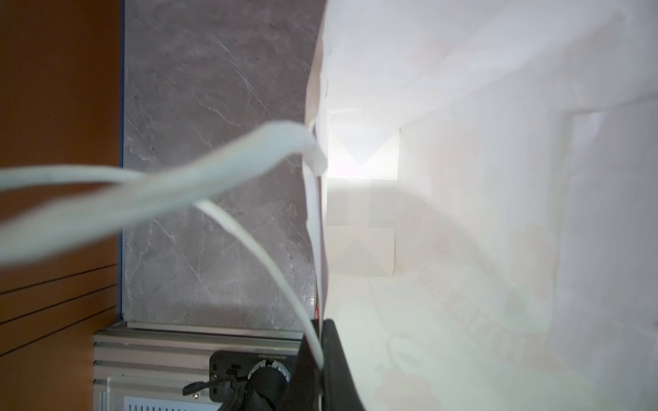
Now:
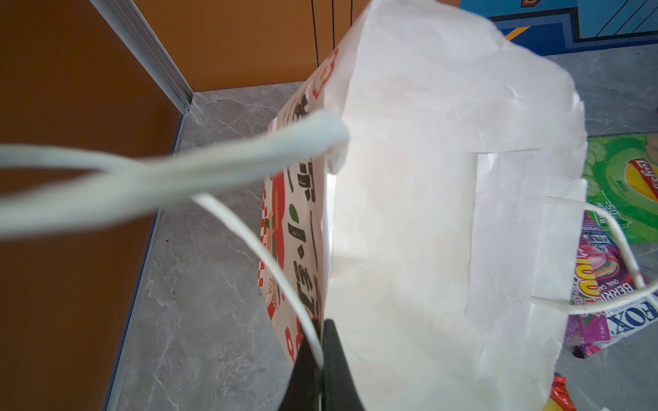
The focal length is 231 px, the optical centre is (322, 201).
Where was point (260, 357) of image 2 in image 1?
[238, 203]
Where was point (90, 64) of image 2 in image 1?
out of view
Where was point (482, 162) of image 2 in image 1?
moved
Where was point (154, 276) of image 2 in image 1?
[131, 134]
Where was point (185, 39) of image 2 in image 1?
out of view
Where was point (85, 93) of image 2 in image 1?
out of view
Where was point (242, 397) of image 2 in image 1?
[226, 232]
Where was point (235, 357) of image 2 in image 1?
[217, 203]
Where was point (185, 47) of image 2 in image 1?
out of view
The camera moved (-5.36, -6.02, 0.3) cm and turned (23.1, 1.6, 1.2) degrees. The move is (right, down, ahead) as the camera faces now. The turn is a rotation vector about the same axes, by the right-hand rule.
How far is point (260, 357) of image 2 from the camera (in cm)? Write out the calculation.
Same point in image 1: (238, 203)
Lens distortion: small, but non-square pixels can throw off triangulation
Depth by eye ≈ 33.3 cm
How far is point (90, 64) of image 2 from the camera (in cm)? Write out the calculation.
Same point in image 1: out of view, so can't triangulate
Depth by eye ≈ 36.7 cm
